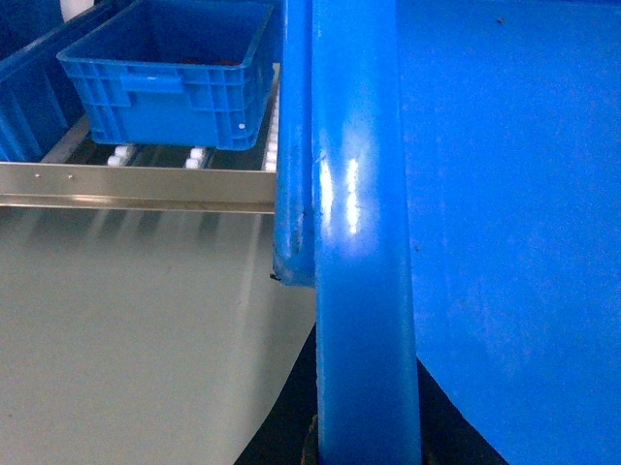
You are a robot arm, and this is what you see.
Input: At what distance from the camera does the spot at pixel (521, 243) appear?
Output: From where the picture was taken, the spot at pixel (521, 243) is about 9.1 inches away.
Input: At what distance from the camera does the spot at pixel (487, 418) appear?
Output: From where the picture was taken, the spot at pixel (487, 418) is about 8.2 inches away.
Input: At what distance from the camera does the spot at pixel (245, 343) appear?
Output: From where the picture was taken, the spot at pixel (245, 343) is about 35.9 inches away.
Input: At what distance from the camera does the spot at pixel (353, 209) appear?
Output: From where the picture was taken, the spot at pixel (353, 209) is about 2.7 inches away.
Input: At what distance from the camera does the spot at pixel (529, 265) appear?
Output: From where the picture was taken, the spot at pixel (529, 265) is about 9.0 inches away.
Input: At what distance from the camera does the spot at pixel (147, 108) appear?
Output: From where the picture was taken, the spot at pixel (147, 108) is about 27.6 inches away.
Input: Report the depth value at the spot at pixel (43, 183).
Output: The spot at pixel (43, 183) is at a depth of 27.9 inches.
